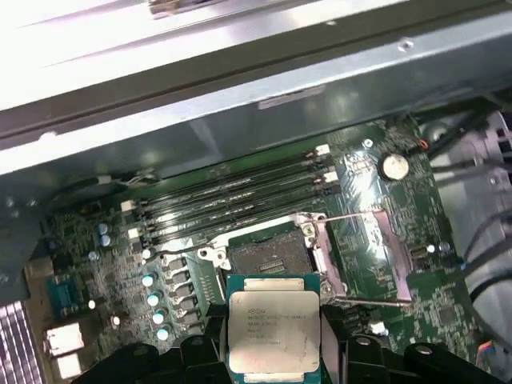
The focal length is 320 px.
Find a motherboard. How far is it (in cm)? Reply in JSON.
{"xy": [340, 206], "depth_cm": 24.8}
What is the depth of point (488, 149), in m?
0.267
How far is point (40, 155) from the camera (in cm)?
9.7
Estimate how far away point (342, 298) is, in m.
0.243
